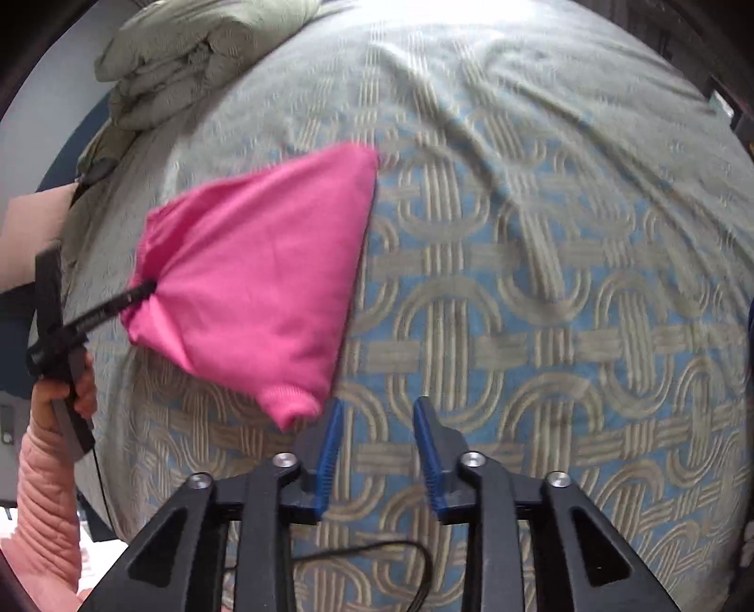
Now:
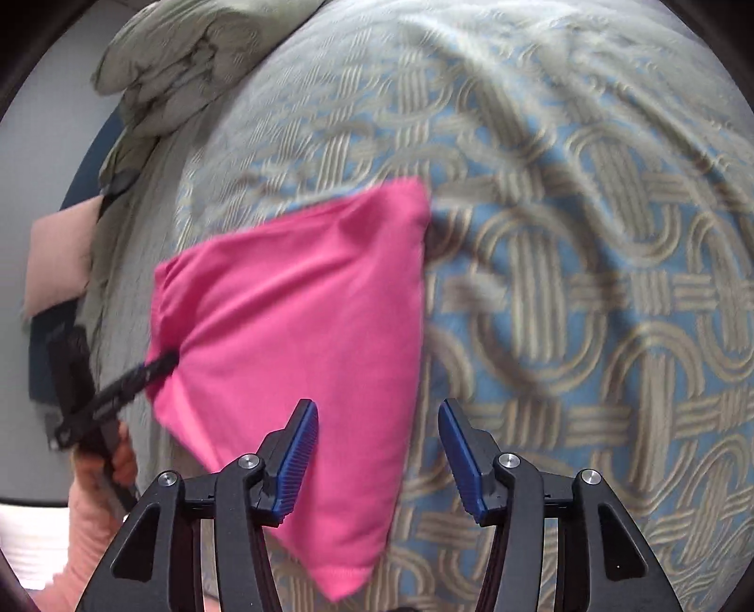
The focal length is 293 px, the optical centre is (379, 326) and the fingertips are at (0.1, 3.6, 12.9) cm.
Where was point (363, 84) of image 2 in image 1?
[335, 88]
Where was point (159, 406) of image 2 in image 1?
[134, 325]
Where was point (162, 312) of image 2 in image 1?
[151, 243]
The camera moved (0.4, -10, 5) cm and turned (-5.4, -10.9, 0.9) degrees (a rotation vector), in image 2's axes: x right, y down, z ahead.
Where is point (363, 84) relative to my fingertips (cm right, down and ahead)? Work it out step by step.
Match in image 1: (335, 88)
Lens distortion: too large to triangulate
Estimated depth: about 20.0 cm
Right of the camera: about -1.5 cm
Down from the camera: about -22.3 cm
From the fingertips = (right, down, depth) - fingertips = (-1.5, -22.3, 20.0) - (0.1, 3.6, 12.9) = (-1.6, -25.9, 7.1) cm
Is that point where the fingertips would close? no
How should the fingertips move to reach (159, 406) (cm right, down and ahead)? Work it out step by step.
Match in image 1: (134, 325)
Lens distortion: too large to triangulate
Estimated depth: about 21.0 cm
Right of the camera: about -20.8 cm
Down from the camera: about 7.5 cm
From the fingertips = (right, down, depth) - fingertips = (-20.8, 7.5, 21.0) - (0.1, 3.6, 12.9) = (-20.9, 3.9, 8.1) cm
Is that point where the fingertips would close? no
